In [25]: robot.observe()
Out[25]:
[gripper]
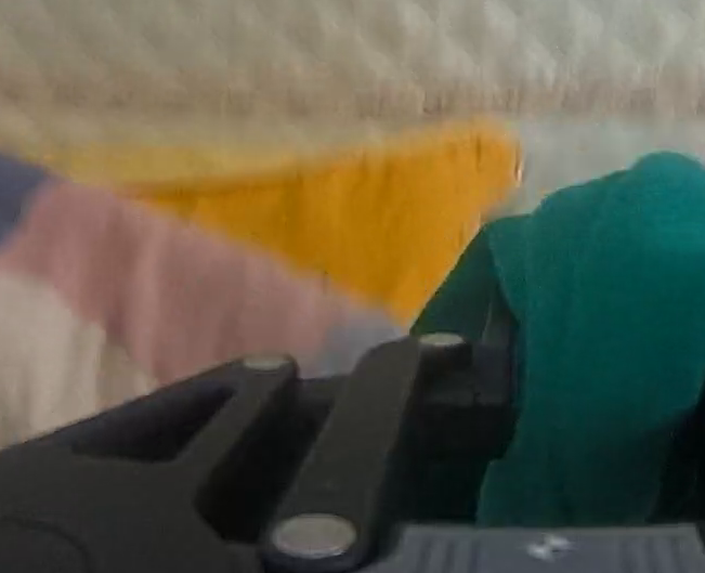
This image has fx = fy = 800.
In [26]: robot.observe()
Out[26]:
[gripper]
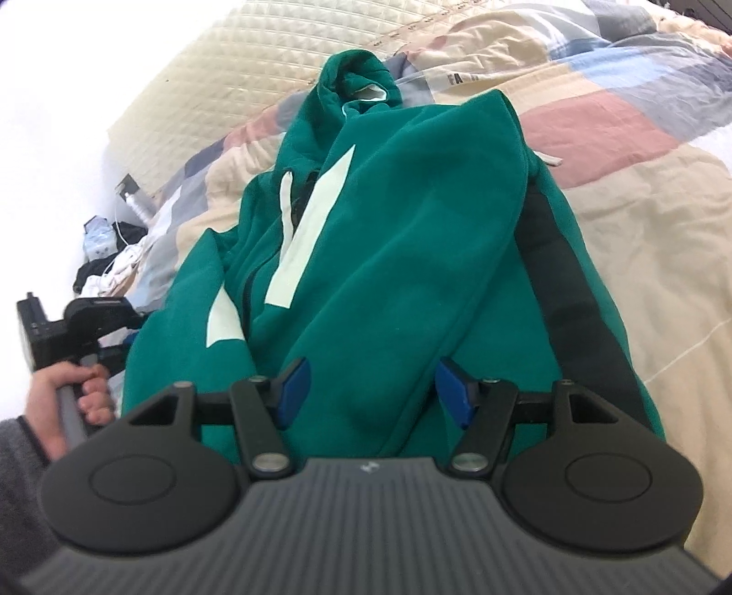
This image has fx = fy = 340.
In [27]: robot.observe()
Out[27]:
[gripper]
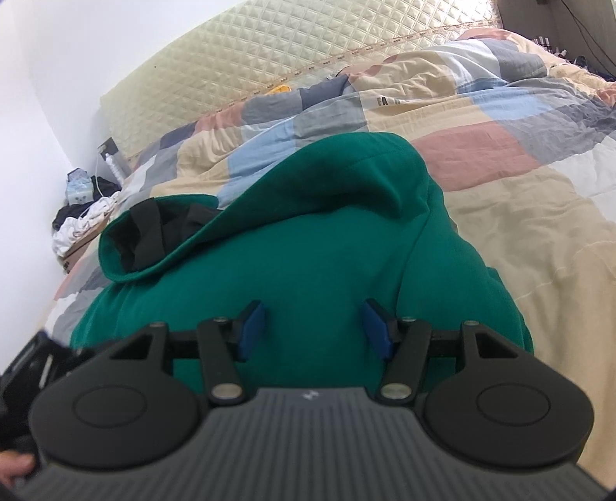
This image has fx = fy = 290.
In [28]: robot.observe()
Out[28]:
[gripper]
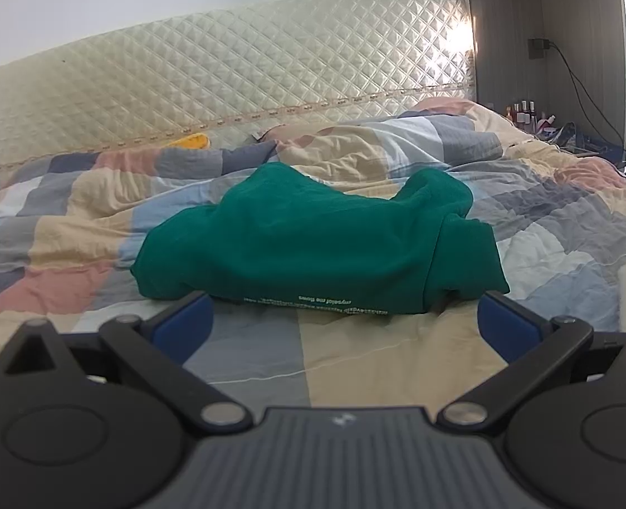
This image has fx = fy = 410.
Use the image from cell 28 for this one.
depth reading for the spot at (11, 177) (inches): 40
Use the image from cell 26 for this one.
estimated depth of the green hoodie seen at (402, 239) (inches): 8
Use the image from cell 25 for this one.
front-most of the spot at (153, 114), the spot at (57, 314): spot at (57, 314)
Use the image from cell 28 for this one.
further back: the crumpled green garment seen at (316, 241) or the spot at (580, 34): spot at (580, 34)
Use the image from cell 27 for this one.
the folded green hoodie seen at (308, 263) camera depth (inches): 7
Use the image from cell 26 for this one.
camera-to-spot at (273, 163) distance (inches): 25
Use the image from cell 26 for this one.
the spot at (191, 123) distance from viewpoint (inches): 38
